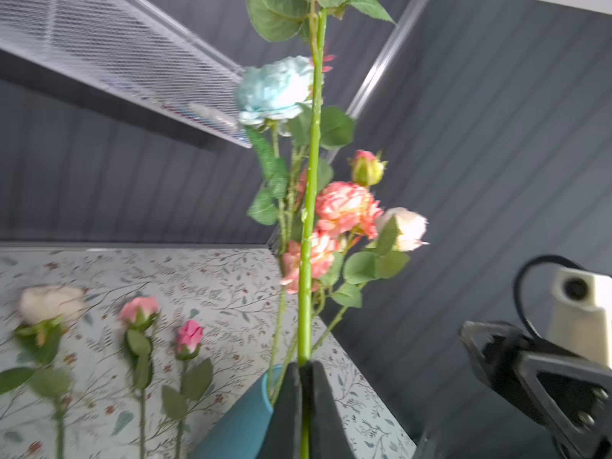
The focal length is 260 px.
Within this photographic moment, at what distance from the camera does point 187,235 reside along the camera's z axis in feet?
2.51

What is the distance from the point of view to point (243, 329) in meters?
0.63

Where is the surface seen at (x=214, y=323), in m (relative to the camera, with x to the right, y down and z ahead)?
(-0.213, 0.202, 0.593)

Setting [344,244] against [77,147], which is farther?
[77,147]

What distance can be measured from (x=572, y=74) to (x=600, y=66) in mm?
39

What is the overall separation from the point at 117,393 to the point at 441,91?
932mm

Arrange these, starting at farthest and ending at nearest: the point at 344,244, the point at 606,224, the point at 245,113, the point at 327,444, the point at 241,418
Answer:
the point at 606,224 > the point at 241,418 > the point at 344,244 > the point at 245,113 > the point at 327,444

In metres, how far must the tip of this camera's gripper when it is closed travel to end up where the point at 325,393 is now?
0.02

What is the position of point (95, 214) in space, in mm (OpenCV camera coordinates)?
(-470, -31, 569)

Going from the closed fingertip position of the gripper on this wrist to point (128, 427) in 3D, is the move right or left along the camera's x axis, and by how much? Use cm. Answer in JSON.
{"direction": "left", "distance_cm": 25.7}

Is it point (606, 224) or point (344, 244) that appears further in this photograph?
point (606, 224)

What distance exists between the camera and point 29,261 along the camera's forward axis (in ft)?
1.54

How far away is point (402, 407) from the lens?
0.72 m

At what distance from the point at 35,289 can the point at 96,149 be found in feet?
0.83

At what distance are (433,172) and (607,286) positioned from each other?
1.698 feet

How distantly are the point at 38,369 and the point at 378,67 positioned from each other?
989mm

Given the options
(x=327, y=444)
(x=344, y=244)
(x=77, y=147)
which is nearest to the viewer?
(x=327, y=444)

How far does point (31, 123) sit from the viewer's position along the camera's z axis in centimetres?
41.9

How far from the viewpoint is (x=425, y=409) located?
0.69 metres

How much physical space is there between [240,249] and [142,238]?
0.29m

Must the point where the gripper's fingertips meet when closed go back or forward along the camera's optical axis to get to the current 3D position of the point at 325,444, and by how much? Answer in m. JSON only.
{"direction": "back", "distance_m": 0.035}

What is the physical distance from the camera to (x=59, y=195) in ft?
1.65

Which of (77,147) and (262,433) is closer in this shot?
(262,433)

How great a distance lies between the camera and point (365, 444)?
567 millimetres

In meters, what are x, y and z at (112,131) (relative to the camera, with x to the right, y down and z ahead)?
(-0.375, -0.178, 0.494)

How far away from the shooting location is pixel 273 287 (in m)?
0.82

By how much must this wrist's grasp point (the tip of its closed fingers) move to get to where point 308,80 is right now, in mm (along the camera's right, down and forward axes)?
(4, -176, 136)
